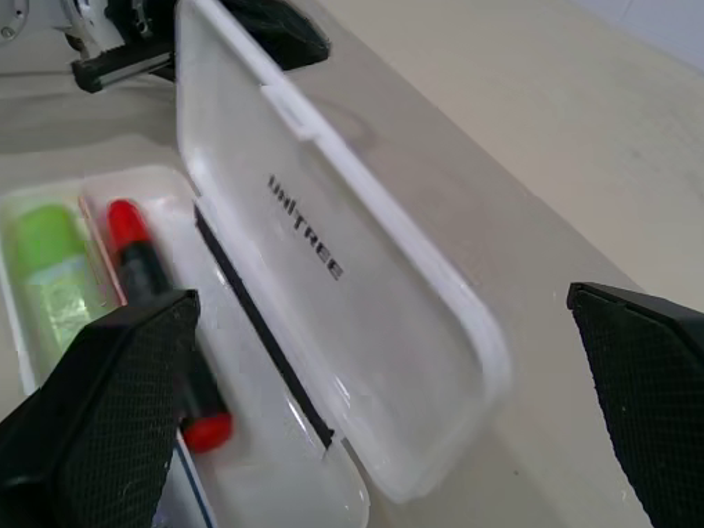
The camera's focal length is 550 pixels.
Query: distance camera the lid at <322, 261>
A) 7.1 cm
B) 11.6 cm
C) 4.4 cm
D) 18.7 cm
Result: D)
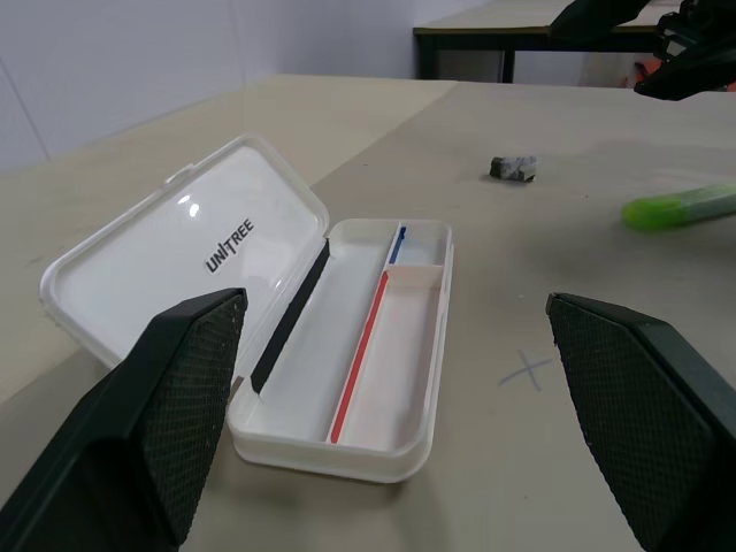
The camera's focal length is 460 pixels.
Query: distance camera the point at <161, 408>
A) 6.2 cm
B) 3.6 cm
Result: A)
